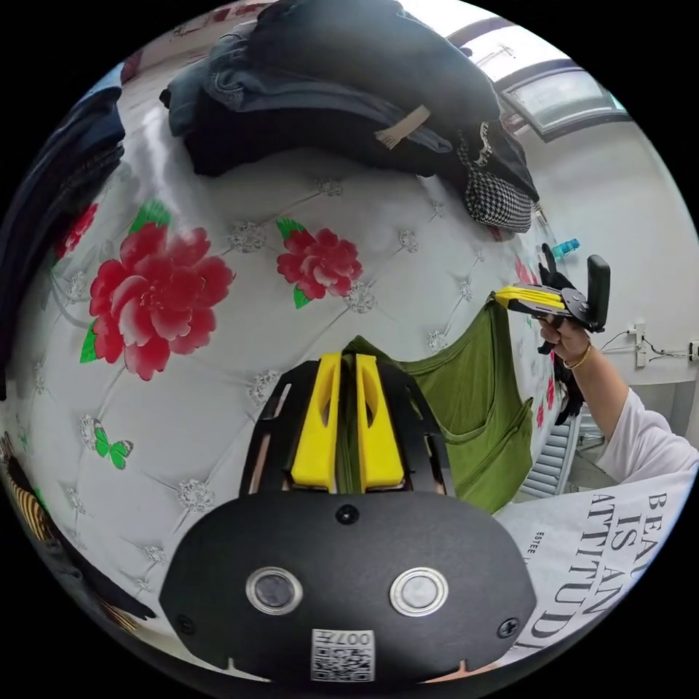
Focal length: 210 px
How far away from the viewer does the surface at (271, 451) sit (cm)?
In camera coordinates, the surface at (271, 451) has a depth of 6.7cm.
So how far is the surface at (191, 429) from the surface at (343, 528) (cm)?
As the crow flies, the surface at (191, 429) to the surface at (343, 528) is 15.2cm.
Tell me the distance from the viewpoint to the surface at (376, 210). I need it in cm.
The z-distance from the camera to the surface at (376, 210) is 21.6cm.
